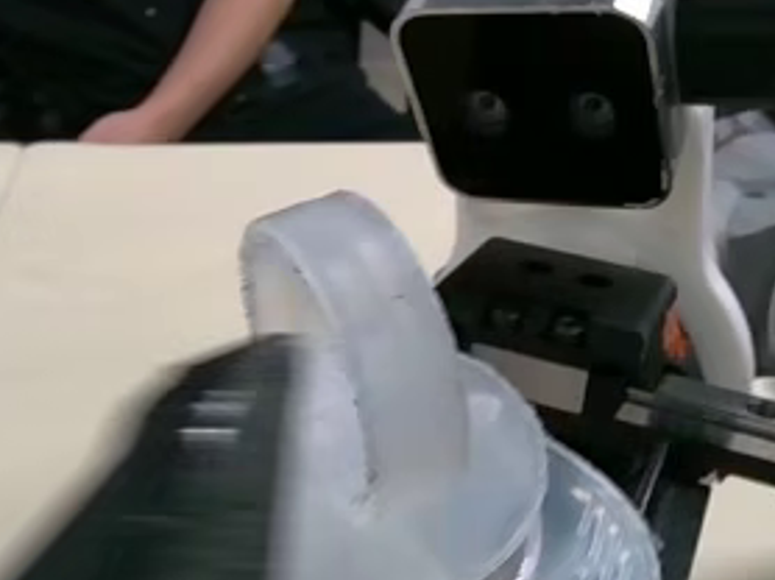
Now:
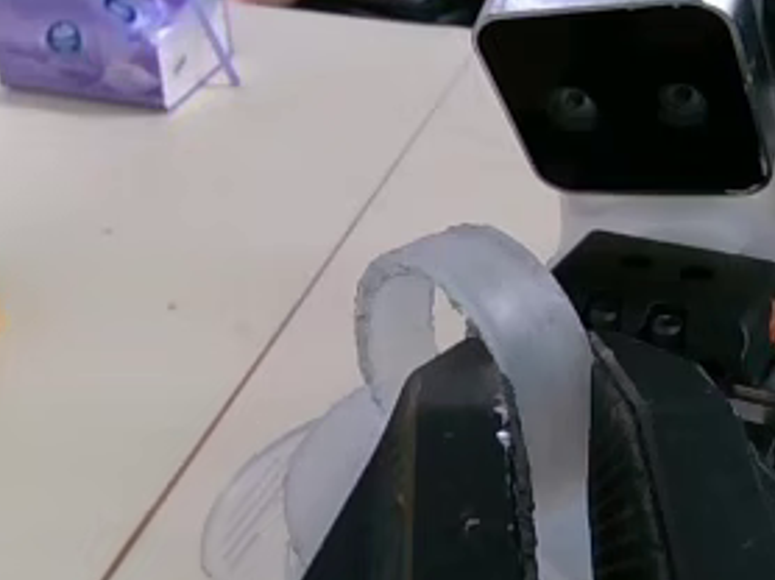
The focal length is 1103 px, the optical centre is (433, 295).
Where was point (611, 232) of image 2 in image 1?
moved
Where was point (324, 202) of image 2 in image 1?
out of view
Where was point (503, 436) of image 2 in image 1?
on the gripper
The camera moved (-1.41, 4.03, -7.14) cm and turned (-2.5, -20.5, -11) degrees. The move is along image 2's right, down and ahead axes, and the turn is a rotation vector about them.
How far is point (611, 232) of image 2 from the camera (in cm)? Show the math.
Same point in image 1: it moved, so can't triangulate
Depth by eye ≈ 19.2 cm
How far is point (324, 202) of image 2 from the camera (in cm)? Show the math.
Same point in image 1: out of view, so can't triangulate
Depth by eye ≈ 56.5 cm
